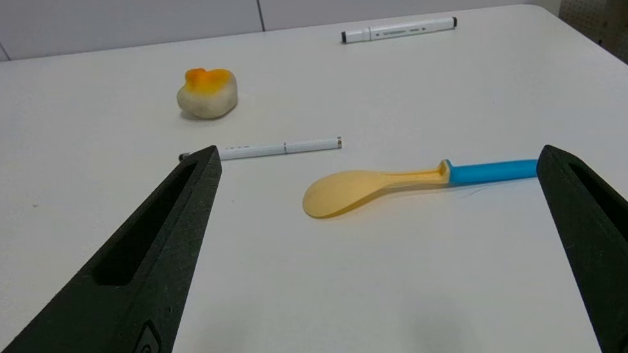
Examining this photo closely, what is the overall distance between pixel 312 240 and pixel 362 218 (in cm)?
3.7

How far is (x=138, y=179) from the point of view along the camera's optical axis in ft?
1.178

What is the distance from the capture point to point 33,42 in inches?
25.85

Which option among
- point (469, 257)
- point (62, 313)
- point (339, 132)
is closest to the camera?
point (62, 313)

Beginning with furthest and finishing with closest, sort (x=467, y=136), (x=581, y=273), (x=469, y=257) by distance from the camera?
(x=467, y=136), (x=469, y=257), (x=581, y=273)

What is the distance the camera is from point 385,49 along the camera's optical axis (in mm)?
510

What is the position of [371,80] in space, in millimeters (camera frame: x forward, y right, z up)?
(446, 63, 104)

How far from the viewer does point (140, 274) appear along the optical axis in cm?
7.7

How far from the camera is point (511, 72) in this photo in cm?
42.0

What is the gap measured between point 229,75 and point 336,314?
275 millimetres

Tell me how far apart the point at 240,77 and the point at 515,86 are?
30.4 centimetres

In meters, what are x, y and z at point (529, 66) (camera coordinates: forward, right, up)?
(0.425, 0.229, 0.116)

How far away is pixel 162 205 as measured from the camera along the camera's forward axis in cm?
9.8

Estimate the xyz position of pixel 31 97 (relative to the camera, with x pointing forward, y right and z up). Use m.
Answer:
(0.537, -0.349, 0.099)

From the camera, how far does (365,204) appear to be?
11.53 inches

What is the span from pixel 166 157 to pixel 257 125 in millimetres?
87

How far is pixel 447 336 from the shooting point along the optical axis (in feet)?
0.678

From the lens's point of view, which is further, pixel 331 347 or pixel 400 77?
pixel 400 77

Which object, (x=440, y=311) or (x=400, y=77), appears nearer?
(x=440, y=311)

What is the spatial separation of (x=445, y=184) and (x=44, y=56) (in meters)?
0.660

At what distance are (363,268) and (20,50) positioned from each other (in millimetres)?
682

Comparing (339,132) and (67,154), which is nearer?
(339,132)

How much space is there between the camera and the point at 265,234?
0.932ft
